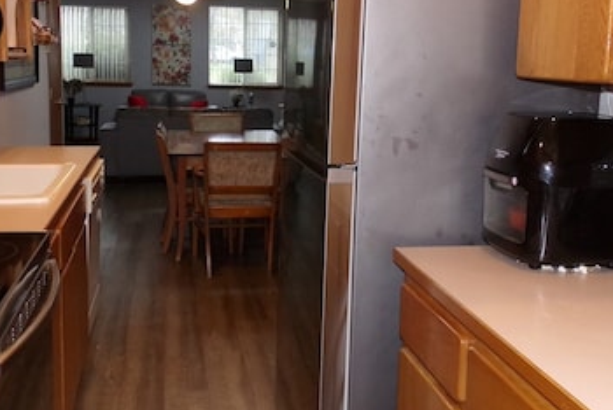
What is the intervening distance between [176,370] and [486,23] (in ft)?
6.97

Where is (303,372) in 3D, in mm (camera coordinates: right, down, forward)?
(-8, 506, 2420)

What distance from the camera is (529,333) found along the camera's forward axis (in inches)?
56.6

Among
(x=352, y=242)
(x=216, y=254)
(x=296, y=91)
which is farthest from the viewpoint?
(x=216, y=254)

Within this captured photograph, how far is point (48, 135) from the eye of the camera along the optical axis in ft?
20.9

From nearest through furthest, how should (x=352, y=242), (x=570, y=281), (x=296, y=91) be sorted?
(x=570, y=281), (x=352, y=242), (x=296, y=91)

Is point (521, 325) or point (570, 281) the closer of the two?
point (521, 325)

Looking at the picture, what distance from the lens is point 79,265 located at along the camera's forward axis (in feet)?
9.62

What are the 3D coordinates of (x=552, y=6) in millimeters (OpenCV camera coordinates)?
(559, -452, 1785)

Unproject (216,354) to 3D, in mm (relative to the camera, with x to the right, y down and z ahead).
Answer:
(-416, 687, 3663)

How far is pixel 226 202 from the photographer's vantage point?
4.77 m

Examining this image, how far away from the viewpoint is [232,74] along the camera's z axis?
1195 cm

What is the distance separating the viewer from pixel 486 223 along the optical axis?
2031 millimetres

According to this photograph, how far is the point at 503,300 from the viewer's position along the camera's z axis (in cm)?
163

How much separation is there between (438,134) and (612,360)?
2.96 feet

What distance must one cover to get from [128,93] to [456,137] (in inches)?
397

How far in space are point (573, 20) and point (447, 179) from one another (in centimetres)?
58

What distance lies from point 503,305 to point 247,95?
10.4 meters

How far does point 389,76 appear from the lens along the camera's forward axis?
204 cm

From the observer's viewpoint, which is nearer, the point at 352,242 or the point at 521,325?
the point at 521,325

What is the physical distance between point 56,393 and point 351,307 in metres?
0.97

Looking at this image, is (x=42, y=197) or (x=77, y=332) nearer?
(x=42, y=197)

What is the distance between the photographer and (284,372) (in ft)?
9.08
